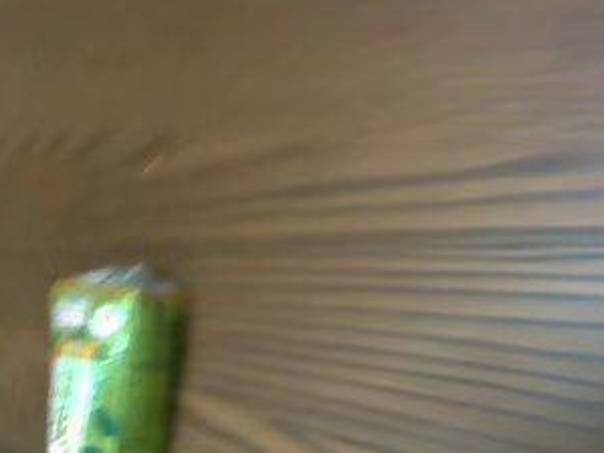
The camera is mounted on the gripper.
Depth comparison of the surface at (249, 407) and the surface at (560, 199): the farther is the surface at (249, 407).
The camera is separated from the surface at (255, 300) by twenty-nine centimetres.
From the look of it, the surface at (170, 3) is thirty-four centimetres from the camera.
Of the surface at (594, 375) and the surface at (398, 237), the lower depth value goes to the surface at (594, 375).
The distance between the lens and the surface at (568, 205) is twenty-three centimetres.
From the surface at (398, 237) to the surface at (560, 199) it is six centimetres.
